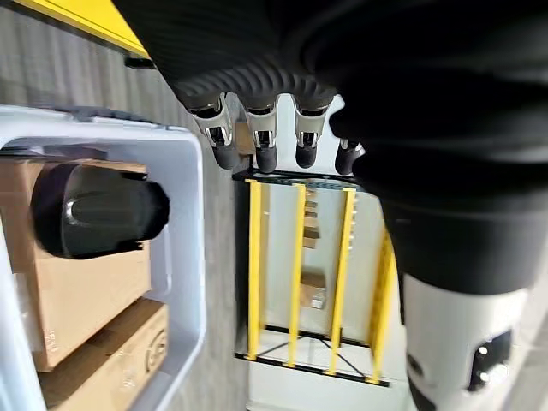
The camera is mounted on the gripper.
<question>Tell me if the spot at pixel [177, 37] is farther away than the spot at pixel [38, 330]. Reply YES or NO.</question>
<answer>NO</answer>
<question>Depth of the spot at pixel [337, 87] from the viewer, in centimeters?</question>
<answer>Approx. 6.3 centimetres</answer>
<question>Which is at a greater distance from the camera, the spot at pixel [237, 92] or the spot at pixel [371, 318]?</question>
<answer>The spot at pixel [371, 318]</answer>
<question>Please tell me whether the spot at pixel [52, 231] or the spot at pixel [167, 160] is farther from the camera.</question>
<answer>The spot at pixel [167, 160]</answer>
<question>Distance of the spot at pixel [177, 37] relative to the spot at pixel [337, 87], in centimeters?</question>
<answer>Approx. 4.3 centimetres</answer>
<question>How much is the distance from the spot at pixel [237, 92] to the spot at pixel [38, 330], in centimeters?</question>
<answer>Approx. 39.3 centimetres</answer>
